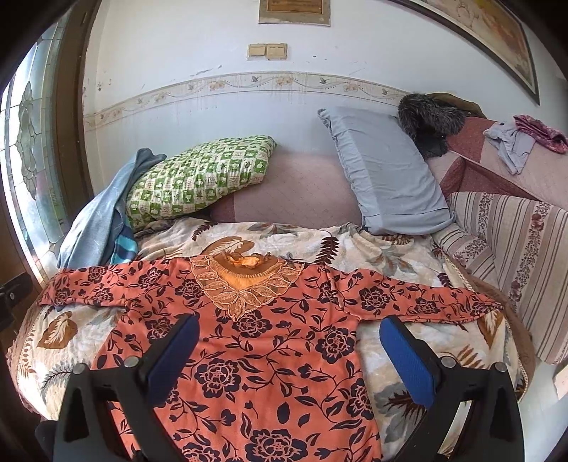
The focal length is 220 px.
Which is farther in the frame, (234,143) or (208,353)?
(234,143)

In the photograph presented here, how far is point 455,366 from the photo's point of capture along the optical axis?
5.8cm

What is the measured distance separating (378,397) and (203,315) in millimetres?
356

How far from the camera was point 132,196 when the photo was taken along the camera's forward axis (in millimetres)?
572

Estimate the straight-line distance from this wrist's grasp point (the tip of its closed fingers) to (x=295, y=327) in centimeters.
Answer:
29.0

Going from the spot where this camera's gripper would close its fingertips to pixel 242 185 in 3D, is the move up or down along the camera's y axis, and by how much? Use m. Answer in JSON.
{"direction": "up", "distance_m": 0.244}

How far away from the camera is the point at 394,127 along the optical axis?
751 millimetres

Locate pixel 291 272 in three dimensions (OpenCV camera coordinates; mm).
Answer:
(8, 53, 531)

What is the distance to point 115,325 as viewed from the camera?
34.1cm

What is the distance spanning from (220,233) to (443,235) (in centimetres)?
76.8

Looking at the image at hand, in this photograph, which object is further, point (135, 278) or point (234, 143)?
point (234, 143)

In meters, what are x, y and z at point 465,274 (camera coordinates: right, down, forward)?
(0.547, 0.074, 0.508)

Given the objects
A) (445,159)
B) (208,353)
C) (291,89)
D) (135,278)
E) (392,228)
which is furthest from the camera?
(291,89)

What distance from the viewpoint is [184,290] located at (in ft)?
1.49

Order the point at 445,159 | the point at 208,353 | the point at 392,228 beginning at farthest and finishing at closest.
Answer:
the point at 445,159, the point at 392,228, the point at 208,353

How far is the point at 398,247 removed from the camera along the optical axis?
24.59 inches

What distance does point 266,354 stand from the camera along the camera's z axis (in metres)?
0.34

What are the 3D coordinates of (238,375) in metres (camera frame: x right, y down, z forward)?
(-0.077, 0.192, 0.293)

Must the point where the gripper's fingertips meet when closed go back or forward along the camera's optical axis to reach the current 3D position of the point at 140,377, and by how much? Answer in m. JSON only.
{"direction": "back", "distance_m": 0.072}

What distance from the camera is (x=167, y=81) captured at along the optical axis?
69.0 centimetres

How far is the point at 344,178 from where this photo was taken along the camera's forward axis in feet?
2.44

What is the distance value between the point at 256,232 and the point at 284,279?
23.9 centimetres

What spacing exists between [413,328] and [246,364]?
0.34 metres

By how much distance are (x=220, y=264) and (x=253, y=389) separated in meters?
0.33

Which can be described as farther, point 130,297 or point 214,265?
point 214,265

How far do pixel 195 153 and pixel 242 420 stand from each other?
32.23 inches

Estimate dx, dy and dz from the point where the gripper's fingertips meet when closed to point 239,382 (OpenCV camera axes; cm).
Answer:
(-7.6, 16.4, 15.5)
